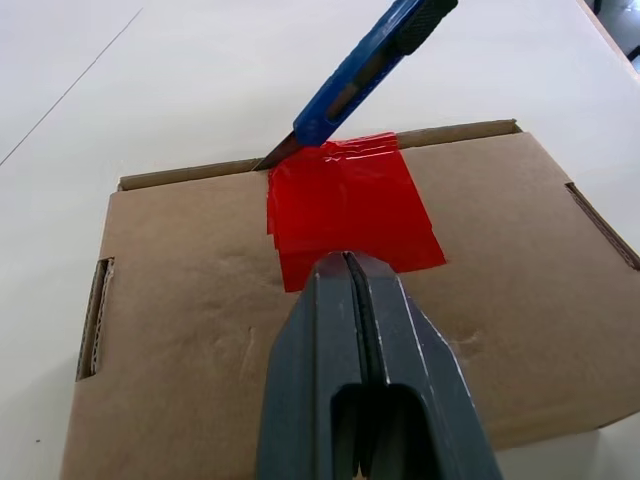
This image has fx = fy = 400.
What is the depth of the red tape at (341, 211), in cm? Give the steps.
Real size ≈ 4.9 cm
Edge pixels: (267, 224), (419, 198)
Size in the image = √((419 − 267)² + (224 − 198)²) = 154 px
Distance from the camera = focal length × real size / size in the image = 400 × 4.9 / 154 = 12.7 cm
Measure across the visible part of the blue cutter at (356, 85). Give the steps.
Real size ≈ 1.2 cm
Edge pixels: (338, 69), (367, 95)
Size in the image = √((367 − 338)² + (95 − 69)²) = 39 px
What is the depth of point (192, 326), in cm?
10.2
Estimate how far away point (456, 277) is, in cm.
11.1
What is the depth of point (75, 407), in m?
0.09
